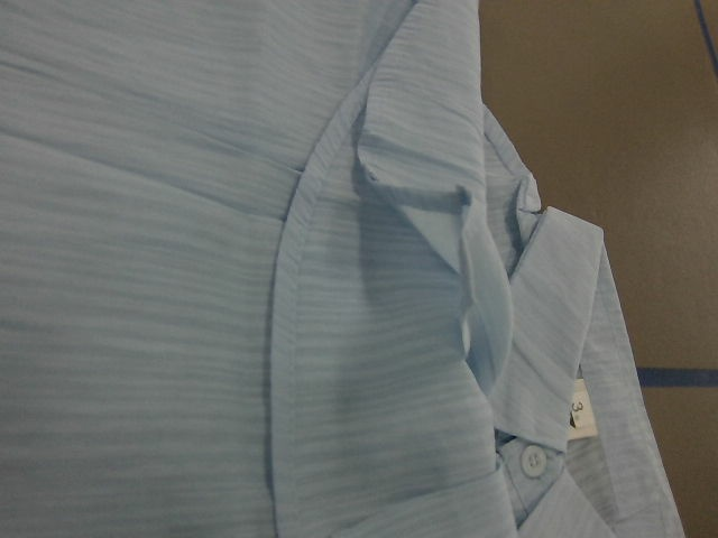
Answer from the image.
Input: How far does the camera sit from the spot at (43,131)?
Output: 0.164 metres
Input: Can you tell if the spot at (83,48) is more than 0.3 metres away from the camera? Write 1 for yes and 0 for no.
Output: 0
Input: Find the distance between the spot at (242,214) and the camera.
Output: 0.183 metres
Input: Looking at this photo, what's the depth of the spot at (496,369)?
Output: 0.207 metres
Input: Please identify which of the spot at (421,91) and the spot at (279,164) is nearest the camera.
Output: the spot at (279,164)
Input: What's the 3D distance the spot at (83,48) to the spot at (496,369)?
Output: 0.193 metres
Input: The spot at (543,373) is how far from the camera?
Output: 0.225 metres
